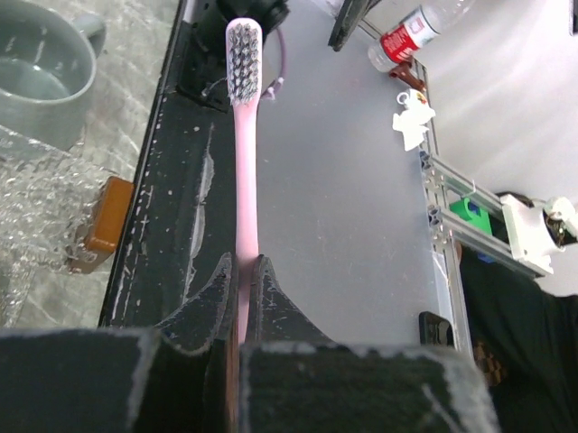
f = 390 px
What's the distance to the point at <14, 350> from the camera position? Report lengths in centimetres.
Its depth is about 3.2 centimetres.
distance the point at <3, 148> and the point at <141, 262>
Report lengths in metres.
roughly 0.146 metres
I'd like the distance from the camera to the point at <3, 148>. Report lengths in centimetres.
Depth: 26.7 centimetres.
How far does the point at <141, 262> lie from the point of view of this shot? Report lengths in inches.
14.1 inches from the camera.
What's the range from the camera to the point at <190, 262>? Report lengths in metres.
Estimated at 0.386 metres.
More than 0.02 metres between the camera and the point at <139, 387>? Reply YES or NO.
YES
